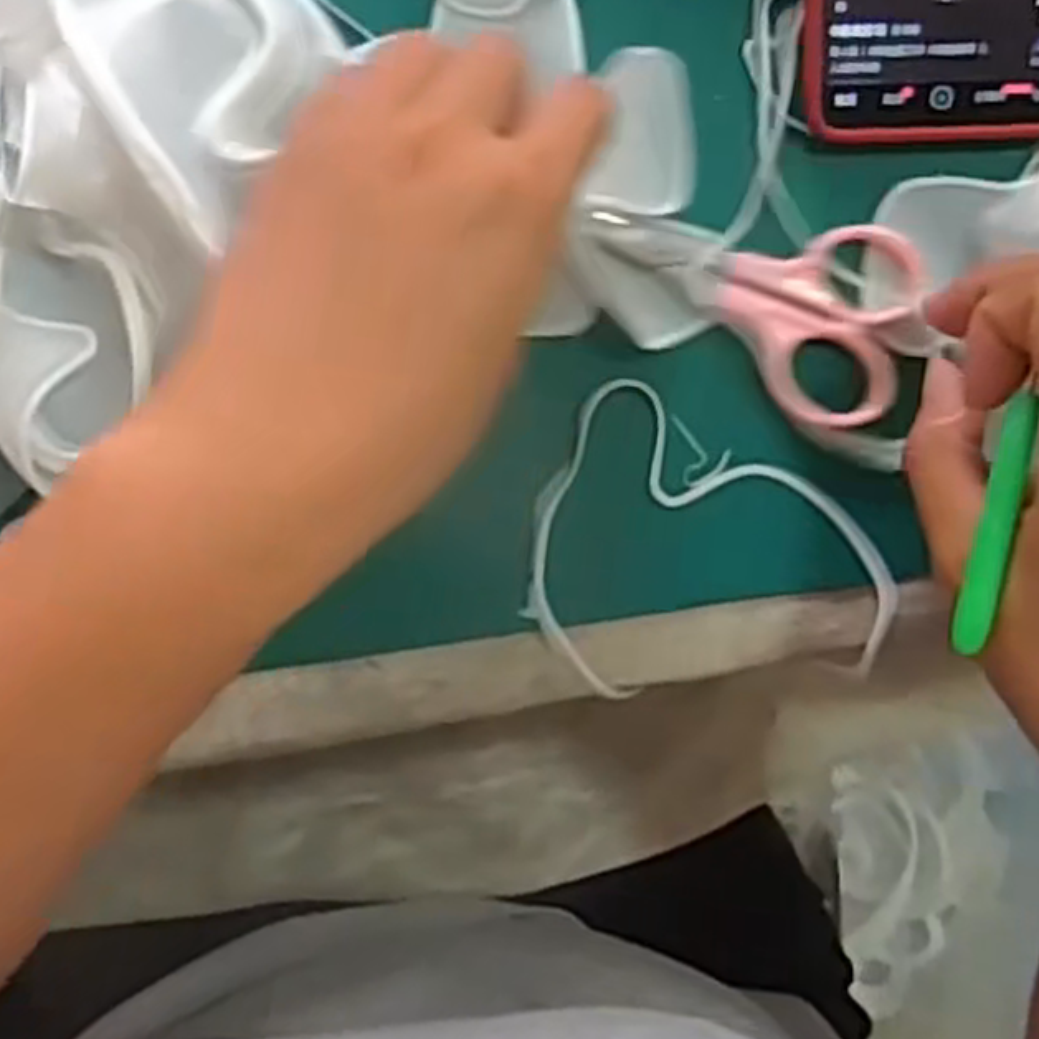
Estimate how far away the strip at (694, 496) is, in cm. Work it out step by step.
Edges: (527, 587), (900, 589)
Actual size ≈ 10.5 cm
Apparent size = √((900 − 527)² + (589 − 587)²) = 373 px
Focal length ≈ 1240 px
Depth = focal length × actual size ÷ apparent size = 1240 × 10.5 ÷ 373 = 34.9 cm
